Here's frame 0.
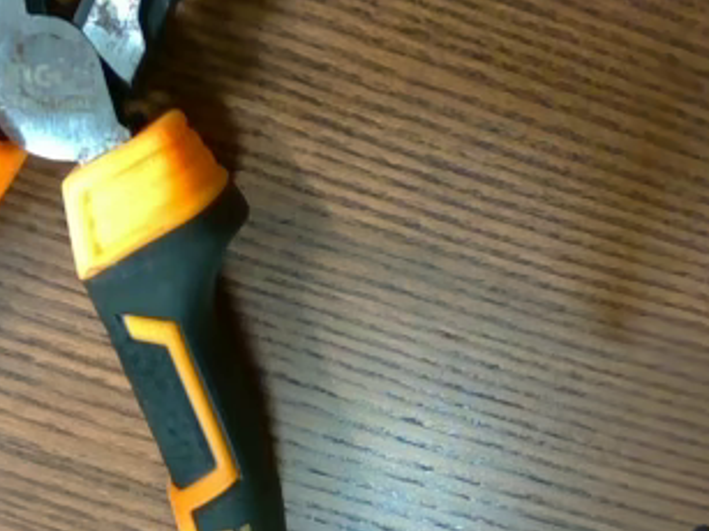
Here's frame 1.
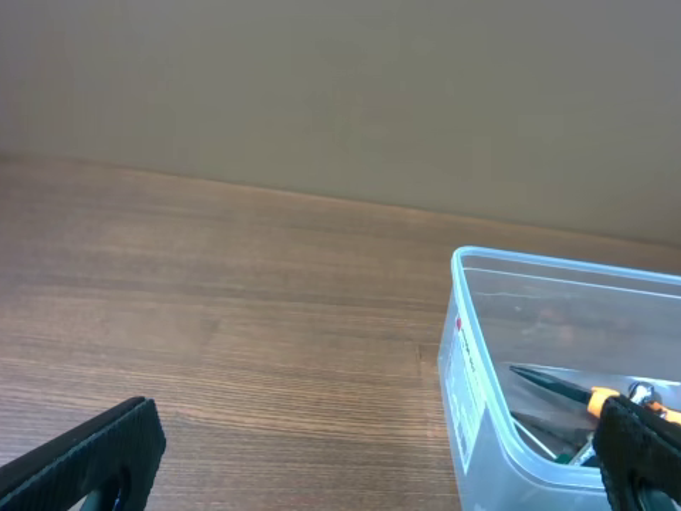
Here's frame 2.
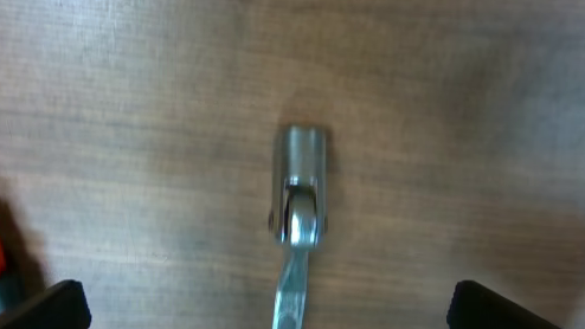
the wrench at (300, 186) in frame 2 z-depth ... 112 millimetres
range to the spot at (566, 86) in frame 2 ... 131 millimetres
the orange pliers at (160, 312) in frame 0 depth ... 91 millimetres
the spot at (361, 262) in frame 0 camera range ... 110 millimetres
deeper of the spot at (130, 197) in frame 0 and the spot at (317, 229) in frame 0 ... the spot at (317, 229) in frame 0
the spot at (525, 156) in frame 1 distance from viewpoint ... 576 millimetres
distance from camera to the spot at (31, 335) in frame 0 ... 113 millimetres
